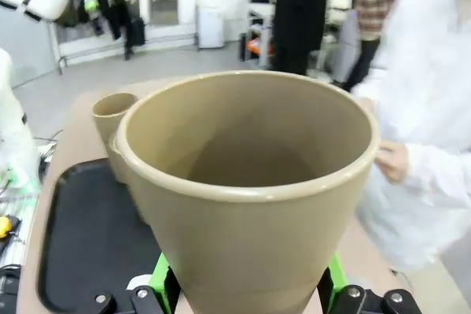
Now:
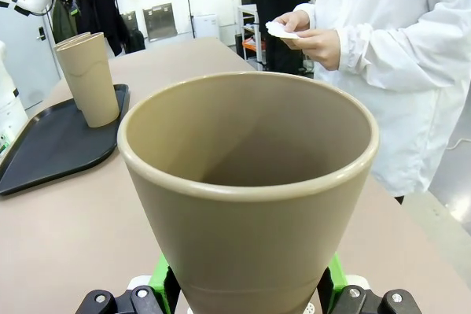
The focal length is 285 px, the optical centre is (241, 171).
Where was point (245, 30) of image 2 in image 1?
[252, 31]
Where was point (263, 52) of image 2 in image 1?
[268, 56]
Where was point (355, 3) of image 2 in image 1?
[426, 114]
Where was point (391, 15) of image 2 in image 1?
[456, 139]
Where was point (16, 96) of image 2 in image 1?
[25, 124]
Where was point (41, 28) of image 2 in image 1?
hidden
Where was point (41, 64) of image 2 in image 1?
[36, 41]
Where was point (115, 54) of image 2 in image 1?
[114, 39]
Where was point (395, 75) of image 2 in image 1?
[445, 199]
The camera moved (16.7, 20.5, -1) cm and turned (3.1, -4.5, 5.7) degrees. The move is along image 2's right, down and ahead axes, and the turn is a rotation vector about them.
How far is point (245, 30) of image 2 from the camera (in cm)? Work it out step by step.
Same point in image 1: (252, 31)
Lens distortion: too large to triangulate
Depth ≈ 326.1 cm
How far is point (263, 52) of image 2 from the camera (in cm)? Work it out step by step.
Same point in image 1: (268, 56)
Lens distortion: too large to triangulate
Depth ≈ 295.7 cm
